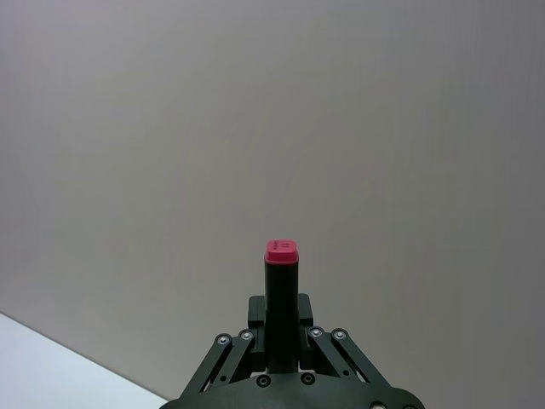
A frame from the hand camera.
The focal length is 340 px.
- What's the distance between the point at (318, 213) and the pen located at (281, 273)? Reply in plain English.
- Between the point at (318, 213) and the pen located at (281, 273), the distance is 0.159 m.
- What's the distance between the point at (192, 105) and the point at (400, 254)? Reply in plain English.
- Between the point at (192, 105) and the point at (400, 254), the distance is 0.234 m.
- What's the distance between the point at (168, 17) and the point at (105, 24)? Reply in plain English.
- Between the point at (168, 17) and the point at (105, 24), the distance is 0.101 m.
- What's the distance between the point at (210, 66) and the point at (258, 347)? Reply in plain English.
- Between the point at (210, 66) and the point at (258, 347), the distance is 0.261 m.
